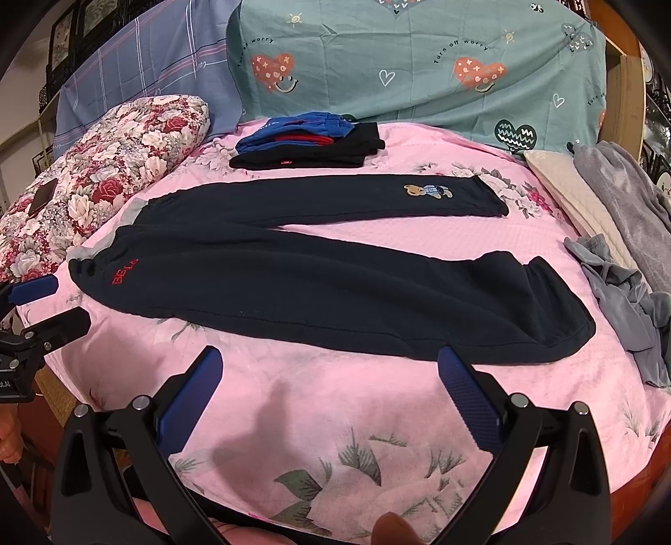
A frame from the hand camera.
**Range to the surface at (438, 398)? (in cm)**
Around 14.8 centimetres.

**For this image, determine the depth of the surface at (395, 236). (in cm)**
Maybe 31.9 centimetres.

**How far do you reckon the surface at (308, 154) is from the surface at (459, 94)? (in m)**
About 0.489 metres apart.

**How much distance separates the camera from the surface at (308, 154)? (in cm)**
Around 48.1 centimetres.

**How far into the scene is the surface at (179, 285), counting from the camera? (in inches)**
9.0 inches from the camera.

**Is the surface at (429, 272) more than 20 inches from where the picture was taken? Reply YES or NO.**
NO

